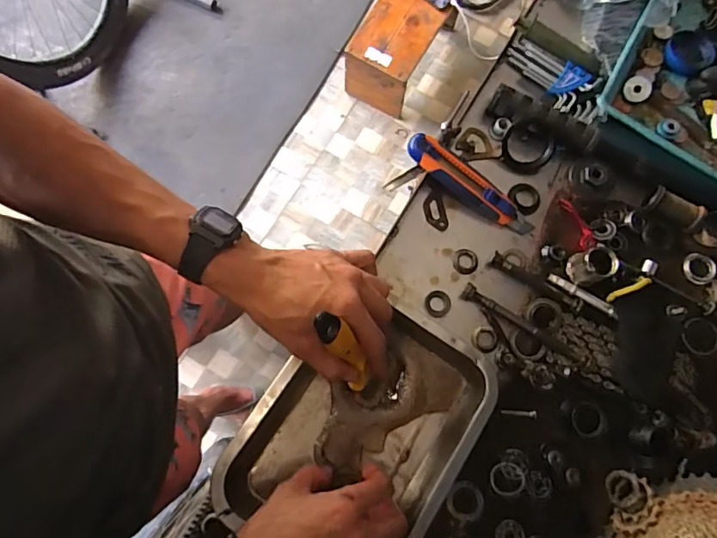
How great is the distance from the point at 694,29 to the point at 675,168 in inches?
8.11

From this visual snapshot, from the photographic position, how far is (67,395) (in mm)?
339

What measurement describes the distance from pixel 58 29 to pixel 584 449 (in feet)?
5.832

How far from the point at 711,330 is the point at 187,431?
0.663 meters

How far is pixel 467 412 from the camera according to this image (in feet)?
1.635

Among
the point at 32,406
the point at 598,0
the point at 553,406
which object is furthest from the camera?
the point at 598,0

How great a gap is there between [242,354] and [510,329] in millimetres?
1010

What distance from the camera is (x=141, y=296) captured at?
0.529 metres

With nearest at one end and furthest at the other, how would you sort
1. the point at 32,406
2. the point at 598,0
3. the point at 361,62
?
the point at 32,406, the point at 598,0, the point at 361,62

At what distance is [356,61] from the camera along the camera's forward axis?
4.551ft

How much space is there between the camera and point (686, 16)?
61.8 cm

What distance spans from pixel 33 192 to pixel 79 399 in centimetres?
15.2

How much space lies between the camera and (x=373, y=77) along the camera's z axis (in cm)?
139.8

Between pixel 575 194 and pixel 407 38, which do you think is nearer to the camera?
pixel 575 194

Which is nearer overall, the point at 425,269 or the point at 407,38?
the point at 425,269

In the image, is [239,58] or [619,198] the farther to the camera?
[239,58]

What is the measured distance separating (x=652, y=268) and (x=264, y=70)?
4.585 feet

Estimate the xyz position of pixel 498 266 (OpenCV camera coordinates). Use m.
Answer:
(0.152, -0.002, 0.532)

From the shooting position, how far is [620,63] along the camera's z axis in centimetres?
57.0

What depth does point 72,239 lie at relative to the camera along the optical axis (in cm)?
50.5

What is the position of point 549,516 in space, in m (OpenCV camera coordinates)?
(0.188, 0.243, 0.479)

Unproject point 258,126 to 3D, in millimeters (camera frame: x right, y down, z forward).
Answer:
(-316, -448, 1537)

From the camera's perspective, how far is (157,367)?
0.504m
